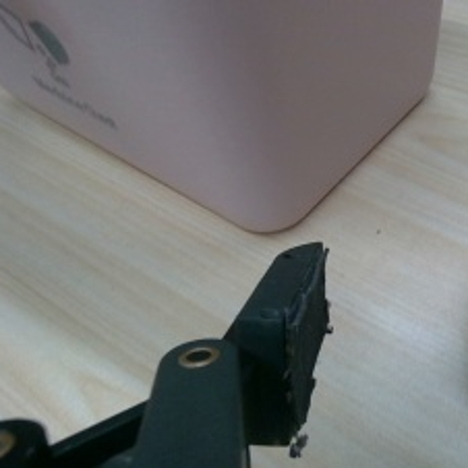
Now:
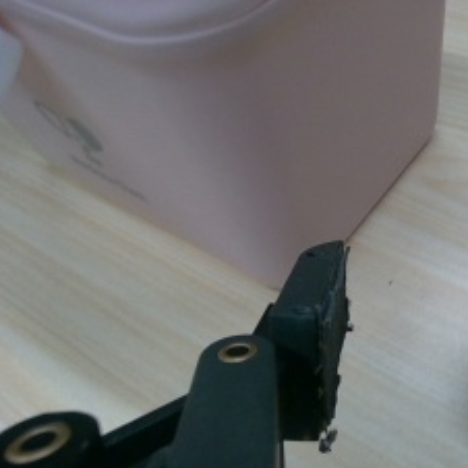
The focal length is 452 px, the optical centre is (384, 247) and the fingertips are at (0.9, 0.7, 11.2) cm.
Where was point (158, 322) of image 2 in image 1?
[122, 261]
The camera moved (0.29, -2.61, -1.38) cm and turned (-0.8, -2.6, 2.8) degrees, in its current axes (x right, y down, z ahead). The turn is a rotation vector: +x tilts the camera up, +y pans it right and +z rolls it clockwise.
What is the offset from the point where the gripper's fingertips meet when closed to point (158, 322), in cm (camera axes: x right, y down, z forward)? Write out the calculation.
Match in image 1: (122, 261)
Lens distortion: small
Without the rotation = (122, 261) rotated by (0.8, 2.6, -2.8) degrees = (150, 266)
Disparity in y = 266 − 322 = -56 px
Pixels from centre = 266 − 247 = 19 px
Depth = (focal length × move down − pixels from centre × move ahead) ÷ disparity = (452 × (-2.61) − 19 × (-1.38)) ÷ (-56) = (-1179.72 − (-26.22)) ÷ (-56) = -1153.5 ÷ (-56) = 20.6 cm
Right of the camera = (x − centre x) × depth ÷ focal length = (158 − 384) × 20.6 ÷ 452 = -10.3 cm
Down from the camera = (y − centre y) × depth ÷ focal length = (322 − 247) × 20.6 ÷ 452 = 3.4 cm
From the fingertips = (right, down, depth) − fingertips = (-10.3, 3.4, 20.6) − (0.9, 0.7, 11.2) = (-11.2, 2.7, 9.4) cm
Would the fingertips close on that exact spot? no
